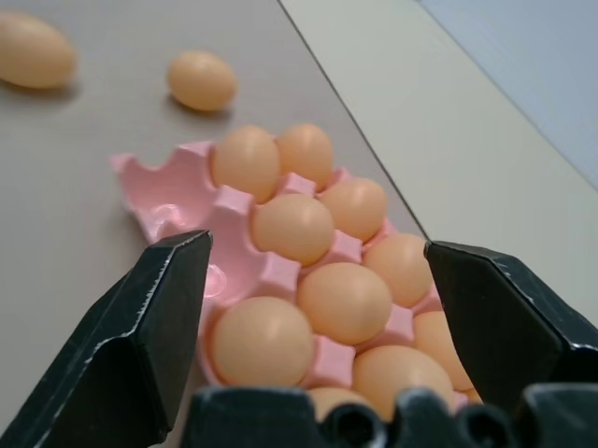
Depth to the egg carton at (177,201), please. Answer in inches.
7.8 in.
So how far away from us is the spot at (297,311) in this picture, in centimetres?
It's 14.9 cm away.
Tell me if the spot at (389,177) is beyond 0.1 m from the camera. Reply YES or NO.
YES
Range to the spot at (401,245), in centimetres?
Roughly 20.3 cm.
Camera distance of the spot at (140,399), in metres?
Estimated at 0.063 m.
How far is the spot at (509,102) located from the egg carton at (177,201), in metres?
Estimated: 0.613 m.
